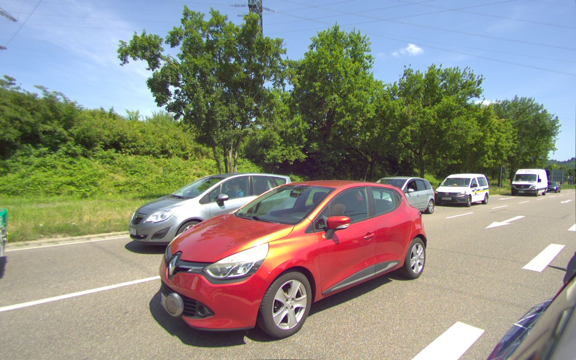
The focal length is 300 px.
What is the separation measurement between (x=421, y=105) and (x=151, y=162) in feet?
66.0

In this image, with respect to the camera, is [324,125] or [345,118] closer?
[345,118]

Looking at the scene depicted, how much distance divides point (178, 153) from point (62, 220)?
14923mm

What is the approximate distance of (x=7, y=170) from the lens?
46.7 feet

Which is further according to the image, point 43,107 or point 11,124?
point 43,107

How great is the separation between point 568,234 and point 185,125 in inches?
499

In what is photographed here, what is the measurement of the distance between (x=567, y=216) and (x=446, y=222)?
5.95 meters

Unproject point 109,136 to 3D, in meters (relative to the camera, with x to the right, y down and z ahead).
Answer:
(-11.31, -2.47, 19.29)

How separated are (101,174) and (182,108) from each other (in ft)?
27.0

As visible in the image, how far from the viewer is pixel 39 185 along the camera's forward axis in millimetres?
13593

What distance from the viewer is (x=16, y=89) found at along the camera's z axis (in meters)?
16.4

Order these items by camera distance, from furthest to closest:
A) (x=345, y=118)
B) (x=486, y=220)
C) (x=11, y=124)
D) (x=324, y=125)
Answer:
(x=324, y=125) → (x=345, y=118) → (x=11, y=124) → (x=486, y=220)

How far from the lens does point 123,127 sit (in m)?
20.8

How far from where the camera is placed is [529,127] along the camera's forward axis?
142ft

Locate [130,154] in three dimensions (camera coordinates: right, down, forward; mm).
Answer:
(-10480, -1464, 20348)

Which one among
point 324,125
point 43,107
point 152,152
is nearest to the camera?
point 43,107

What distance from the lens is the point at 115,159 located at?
727 inches

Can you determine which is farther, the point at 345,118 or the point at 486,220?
the point at 345,118

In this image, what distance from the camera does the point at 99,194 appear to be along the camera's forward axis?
14149 mm

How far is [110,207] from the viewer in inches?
364

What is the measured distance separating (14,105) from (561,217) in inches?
977

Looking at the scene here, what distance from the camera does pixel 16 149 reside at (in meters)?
15.1

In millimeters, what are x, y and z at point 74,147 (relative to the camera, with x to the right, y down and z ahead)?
(-11766, -1562, 16713)
